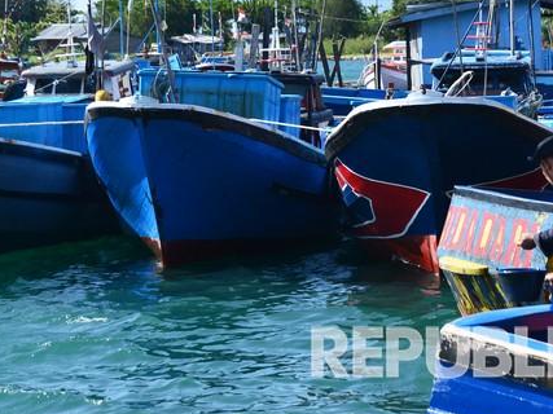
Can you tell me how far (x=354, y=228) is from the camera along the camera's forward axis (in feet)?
52.7

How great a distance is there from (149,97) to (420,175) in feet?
12.5

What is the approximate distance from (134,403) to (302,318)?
3165mm

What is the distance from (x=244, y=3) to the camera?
7104 cm

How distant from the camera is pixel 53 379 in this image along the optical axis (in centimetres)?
1119

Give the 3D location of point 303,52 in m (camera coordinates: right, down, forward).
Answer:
(0.71, -4.05, 34.69)

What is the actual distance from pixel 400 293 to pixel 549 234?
7.94 metres

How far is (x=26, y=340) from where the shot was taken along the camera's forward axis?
12.7 metres

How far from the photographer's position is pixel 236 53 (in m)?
21.9

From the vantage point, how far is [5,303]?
14.6 metres

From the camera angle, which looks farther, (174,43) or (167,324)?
(174,43)

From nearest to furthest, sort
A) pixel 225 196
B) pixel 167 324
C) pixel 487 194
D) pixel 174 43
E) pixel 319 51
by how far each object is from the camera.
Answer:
pixel 487 194 < pixel 167 324 < pixel 225 196 < pixel 319 51 < pixel 174 43

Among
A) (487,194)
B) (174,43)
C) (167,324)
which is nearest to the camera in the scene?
(487,194)

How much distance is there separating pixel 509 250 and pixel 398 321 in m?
2.62

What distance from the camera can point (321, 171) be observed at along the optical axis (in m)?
16.9

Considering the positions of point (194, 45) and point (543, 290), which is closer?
point (543, 290)

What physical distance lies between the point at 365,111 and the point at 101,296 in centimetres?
354

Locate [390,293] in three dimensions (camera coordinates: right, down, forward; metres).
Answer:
(1.22, 0.92, 14.27)

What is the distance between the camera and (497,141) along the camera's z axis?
46.1 feet

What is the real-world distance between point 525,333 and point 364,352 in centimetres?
565

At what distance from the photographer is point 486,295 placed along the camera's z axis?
32.7ft

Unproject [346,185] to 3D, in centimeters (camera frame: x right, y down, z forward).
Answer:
(83, -25, 1578)

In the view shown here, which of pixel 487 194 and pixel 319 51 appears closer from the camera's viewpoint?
pixel 487 194
